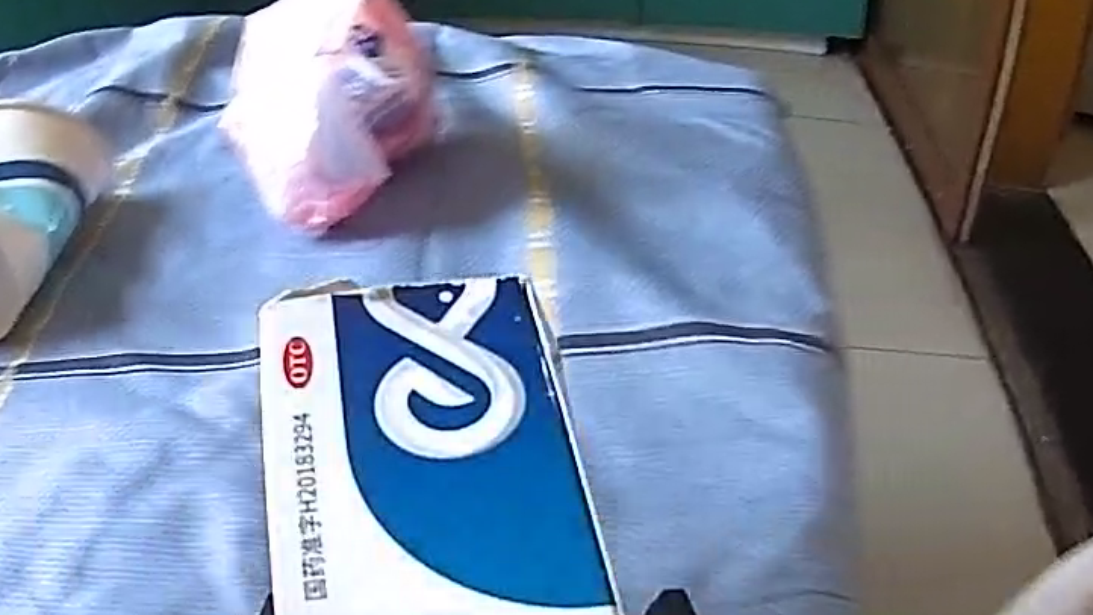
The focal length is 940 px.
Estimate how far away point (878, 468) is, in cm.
87.8
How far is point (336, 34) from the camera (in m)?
0.266
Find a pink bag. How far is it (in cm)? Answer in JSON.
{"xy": [332, 94], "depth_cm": 26.7}
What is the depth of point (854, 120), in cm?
143.5
